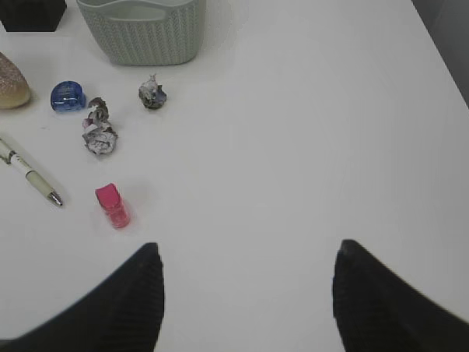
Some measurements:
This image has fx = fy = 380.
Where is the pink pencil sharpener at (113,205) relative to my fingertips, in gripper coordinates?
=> Using the gripper's own axes, the move from the fingertips to the pink pencil sharpener at (113,205) is 117 millimeters left, 98 millimeters down and 206 millimeters forward.
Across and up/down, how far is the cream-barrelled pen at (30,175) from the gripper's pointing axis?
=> To center the cream-barrelled pen at (30,175) on the tool axis, the gripper moves 217 millimeters left and 93 millimeters down.
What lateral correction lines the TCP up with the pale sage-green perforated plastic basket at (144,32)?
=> For the pale sage-green perforated plastic basket at (144,32): 117 millimeters left.
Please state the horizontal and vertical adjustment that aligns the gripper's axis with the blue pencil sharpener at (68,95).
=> In the tool frame, pointing the fingers straight at the blue pencil sharpener at (68,95) calls for a shift of 206 millimeters left and 33 millimeters down.
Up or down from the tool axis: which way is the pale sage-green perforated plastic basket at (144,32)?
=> For pointing at the pale sage-green perforated plastic basket at (144,32), the required vertical shift in the gripper frame is up.
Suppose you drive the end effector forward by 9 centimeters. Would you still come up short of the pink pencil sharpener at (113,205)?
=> yes
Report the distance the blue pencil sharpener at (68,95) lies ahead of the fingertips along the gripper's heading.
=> It's 364 millimeters.
